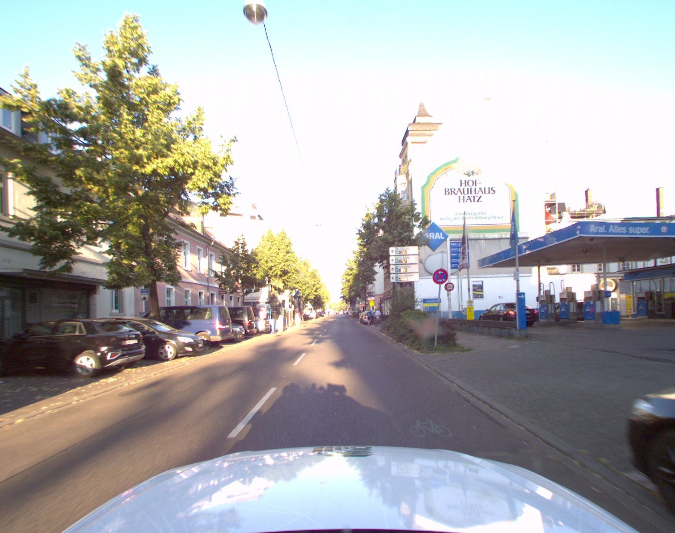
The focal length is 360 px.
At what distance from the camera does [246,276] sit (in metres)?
27.8

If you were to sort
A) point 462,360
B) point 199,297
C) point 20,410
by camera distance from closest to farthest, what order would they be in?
point 20,410, point 462,360, point 199,297

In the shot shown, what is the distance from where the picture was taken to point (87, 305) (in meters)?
17.6

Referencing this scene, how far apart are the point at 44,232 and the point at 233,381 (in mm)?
8420

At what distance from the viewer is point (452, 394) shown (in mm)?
6333

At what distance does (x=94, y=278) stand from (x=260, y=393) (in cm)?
1361

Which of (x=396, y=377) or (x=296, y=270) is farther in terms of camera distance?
(x=296, y=270)

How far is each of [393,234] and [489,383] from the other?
65.7 feet

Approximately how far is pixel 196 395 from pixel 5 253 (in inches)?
483

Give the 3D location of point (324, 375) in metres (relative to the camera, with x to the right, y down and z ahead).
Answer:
(-0.31, 2.51, 8.18)

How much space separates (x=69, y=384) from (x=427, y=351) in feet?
32.8

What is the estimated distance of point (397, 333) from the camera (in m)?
16.8

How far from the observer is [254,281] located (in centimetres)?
2852

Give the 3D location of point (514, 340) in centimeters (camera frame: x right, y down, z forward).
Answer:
(710, 293, 1431)

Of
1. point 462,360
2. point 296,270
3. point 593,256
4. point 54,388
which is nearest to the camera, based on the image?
point 54,388

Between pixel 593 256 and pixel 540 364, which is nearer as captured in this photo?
pixel 540 364

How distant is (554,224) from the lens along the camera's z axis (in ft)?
135

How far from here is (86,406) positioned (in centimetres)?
625

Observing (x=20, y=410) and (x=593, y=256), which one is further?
(x=593, y=256)

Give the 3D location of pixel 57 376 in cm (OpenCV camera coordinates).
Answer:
(-731, 284, 923)

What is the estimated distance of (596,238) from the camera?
53.9 feet

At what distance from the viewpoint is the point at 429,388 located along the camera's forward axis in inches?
267

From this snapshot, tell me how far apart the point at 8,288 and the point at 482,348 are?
720 inches
